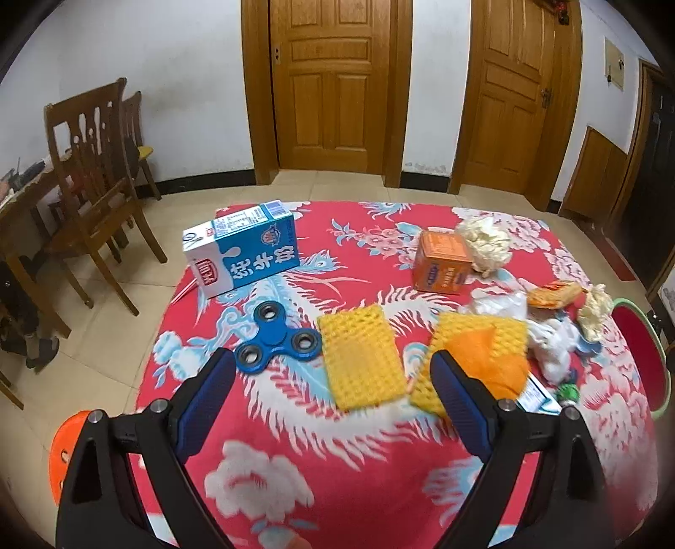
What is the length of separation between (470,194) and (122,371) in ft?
7.48

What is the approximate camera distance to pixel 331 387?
167 mm

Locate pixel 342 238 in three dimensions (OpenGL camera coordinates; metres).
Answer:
(0.009, 0.050, -0.311)

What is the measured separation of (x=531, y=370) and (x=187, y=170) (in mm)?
2114

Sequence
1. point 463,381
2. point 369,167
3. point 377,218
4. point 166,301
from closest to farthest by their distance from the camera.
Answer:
1. point 463,381
2. point 377,218
3. point 166,301
4. point 369,167

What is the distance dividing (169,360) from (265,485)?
0.14 m

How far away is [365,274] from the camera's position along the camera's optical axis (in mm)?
267

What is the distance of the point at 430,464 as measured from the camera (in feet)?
0.44

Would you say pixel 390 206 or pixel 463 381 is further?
pixel 390 206

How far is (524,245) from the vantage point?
311 mm

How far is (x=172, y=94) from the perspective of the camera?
3.775ft

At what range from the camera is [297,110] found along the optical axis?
5.017 feet

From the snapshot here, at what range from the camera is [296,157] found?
178.3cm

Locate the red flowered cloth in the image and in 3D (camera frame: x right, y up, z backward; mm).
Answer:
[295, 444], at (-26, -112, -150)

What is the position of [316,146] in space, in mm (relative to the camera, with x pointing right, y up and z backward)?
(-131, 963, -1710)

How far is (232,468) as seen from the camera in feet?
0.44

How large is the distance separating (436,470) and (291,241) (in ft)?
0.77

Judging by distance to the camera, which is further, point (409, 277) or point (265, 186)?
point (265, 186)

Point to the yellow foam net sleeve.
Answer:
(361,357)
